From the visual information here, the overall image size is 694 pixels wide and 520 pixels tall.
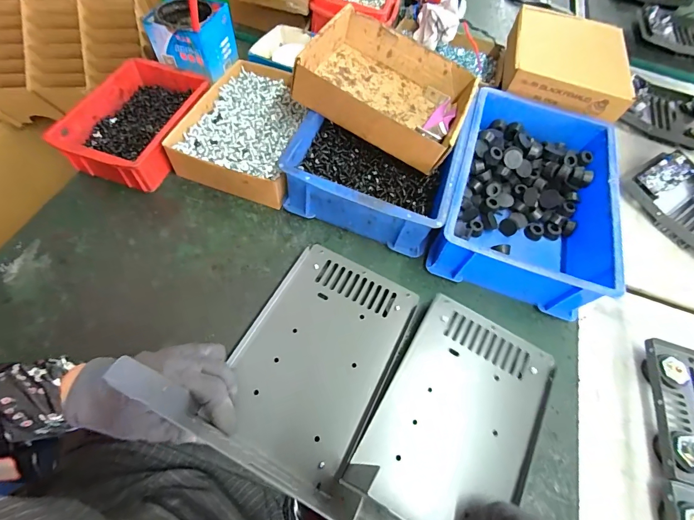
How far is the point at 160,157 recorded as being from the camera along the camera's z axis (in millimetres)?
466

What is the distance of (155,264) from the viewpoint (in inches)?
16.96

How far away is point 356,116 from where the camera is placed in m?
0.436

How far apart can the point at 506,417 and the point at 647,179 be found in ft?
1.564

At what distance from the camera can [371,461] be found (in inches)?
12.98

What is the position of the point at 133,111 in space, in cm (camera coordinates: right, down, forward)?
(-31.6, -22.1, 52.0)

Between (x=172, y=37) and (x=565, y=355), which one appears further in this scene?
(x=172, y=37)

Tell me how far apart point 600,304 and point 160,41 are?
28.97 inches

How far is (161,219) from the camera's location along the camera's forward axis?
45.7cm

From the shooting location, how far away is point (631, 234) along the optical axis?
0.596 m

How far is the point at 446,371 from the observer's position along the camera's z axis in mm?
386

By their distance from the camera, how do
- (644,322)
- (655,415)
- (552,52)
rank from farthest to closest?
(552,52) > (644,322) > (655,415)

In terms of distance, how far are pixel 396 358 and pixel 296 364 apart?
0.109m

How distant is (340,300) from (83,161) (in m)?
0.391

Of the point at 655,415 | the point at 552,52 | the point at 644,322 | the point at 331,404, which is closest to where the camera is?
the point at 331,404

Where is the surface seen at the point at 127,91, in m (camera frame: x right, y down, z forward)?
(-0.331, -0.254, 0.530)

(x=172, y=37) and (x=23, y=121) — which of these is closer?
(x=172, y=37)

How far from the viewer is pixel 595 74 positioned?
2.068 ft

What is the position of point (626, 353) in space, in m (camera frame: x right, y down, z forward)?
(0.350, 0.117, 0.439)

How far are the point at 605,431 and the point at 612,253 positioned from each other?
0.201 meters

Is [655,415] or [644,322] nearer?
[655,415]

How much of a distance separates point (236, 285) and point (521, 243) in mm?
389

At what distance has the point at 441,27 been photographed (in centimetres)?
61.3
